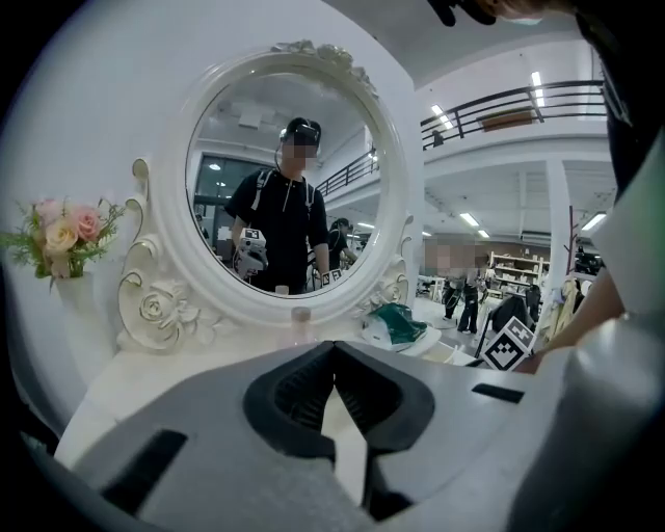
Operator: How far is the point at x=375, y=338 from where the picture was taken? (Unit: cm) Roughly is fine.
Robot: Approx. 31 centimetres.
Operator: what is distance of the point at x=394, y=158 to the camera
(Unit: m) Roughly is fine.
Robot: Approx. 0.38 metres.
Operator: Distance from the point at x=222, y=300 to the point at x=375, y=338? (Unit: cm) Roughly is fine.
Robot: Approx. 30 centimetres.
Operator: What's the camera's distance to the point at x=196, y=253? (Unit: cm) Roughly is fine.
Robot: Approx. 19 centimetres.
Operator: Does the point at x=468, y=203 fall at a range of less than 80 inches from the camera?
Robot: Nope.
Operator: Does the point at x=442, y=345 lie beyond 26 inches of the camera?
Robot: Nope.
